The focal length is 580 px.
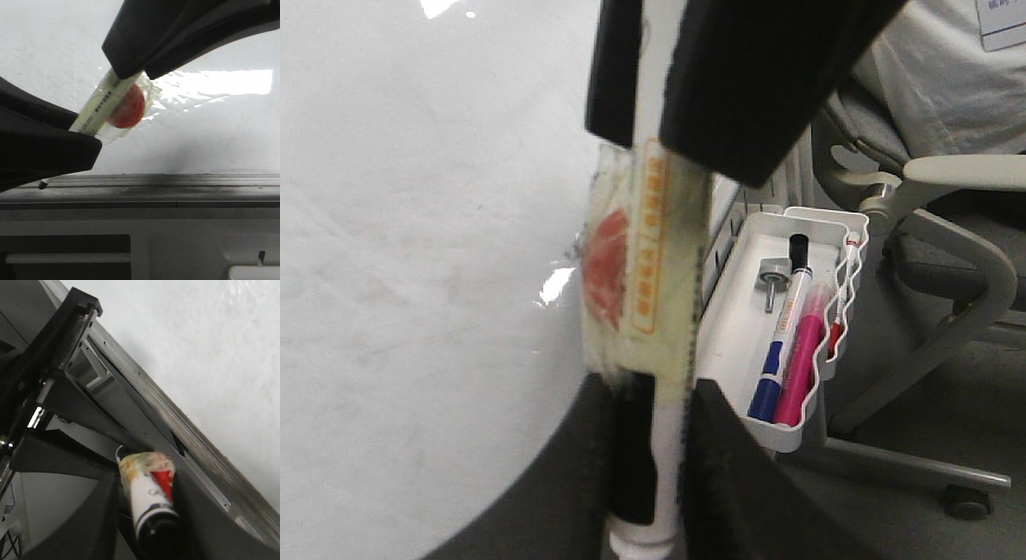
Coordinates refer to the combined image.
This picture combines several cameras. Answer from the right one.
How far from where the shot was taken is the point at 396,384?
16.8cm

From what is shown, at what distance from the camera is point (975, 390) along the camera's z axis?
1.17 meters

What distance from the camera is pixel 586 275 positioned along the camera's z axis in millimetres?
111

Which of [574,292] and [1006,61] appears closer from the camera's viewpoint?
[574,292]

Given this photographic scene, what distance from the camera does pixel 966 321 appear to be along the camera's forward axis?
771 millimetres

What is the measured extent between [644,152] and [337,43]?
17.3 cm

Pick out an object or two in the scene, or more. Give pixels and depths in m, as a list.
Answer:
- whiteboard (391, 257): 0.181 m
- blue pen (774, 362): 0.410 m
- white wavy-edged tray (742, 348): 0.438 m
- office chair (948, 232): 0.692 m
- pink pen (802, 362): 0.402 m

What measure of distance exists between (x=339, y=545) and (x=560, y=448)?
0.10 meters

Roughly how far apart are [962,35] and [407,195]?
28.08 inches

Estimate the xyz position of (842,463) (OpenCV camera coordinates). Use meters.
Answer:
(0.362, 0.350, 1.138)

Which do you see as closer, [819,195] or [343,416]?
[343,416]

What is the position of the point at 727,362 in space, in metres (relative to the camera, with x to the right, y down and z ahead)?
(0.055, 0.060, 0.433)

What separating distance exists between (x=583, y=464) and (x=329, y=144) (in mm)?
156

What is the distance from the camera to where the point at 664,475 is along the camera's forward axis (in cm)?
9.8

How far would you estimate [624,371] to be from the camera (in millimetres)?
95

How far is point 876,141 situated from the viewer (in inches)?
29.38

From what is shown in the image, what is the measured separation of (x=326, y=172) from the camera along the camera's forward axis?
0.18 m

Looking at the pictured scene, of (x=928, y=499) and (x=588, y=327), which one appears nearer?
(x=588, y=327)
